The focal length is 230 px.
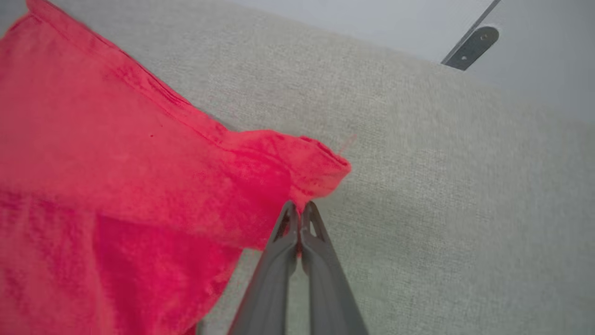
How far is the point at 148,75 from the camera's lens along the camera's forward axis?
18.5 centimetres

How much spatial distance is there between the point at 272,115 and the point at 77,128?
14.8 cm

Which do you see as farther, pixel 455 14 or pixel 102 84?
pixel 455 14

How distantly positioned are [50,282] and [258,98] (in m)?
0.189

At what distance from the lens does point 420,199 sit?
0.587 feet

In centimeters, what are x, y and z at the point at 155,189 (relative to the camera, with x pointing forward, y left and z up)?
(15.7, 9.8, -1.6)

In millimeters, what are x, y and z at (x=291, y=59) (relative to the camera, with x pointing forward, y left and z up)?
(212, 4, 100)

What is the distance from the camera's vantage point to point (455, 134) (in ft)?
0.665

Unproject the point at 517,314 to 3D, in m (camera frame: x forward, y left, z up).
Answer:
(0.161, -0.167, -0.111)

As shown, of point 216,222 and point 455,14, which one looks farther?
point 455,14

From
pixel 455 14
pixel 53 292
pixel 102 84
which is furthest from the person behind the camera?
pixel 455 14

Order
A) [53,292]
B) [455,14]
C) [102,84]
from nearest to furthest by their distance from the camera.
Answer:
[53,292] < [102,84] < [455,14]

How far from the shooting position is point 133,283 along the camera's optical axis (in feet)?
0.459

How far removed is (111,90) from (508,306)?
1.156ft

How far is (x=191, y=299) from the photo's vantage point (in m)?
0.141

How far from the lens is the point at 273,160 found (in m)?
0.160

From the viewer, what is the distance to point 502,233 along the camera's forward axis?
17.8 cm

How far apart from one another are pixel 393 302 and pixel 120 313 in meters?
0.175

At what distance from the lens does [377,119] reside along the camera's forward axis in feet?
0.653

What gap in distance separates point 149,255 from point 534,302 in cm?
28.4

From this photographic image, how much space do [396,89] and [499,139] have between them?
10.6 centimetres

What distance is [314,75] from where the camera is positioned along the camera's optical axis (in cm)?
20.8

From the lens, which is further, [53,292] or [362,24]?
[362,24]
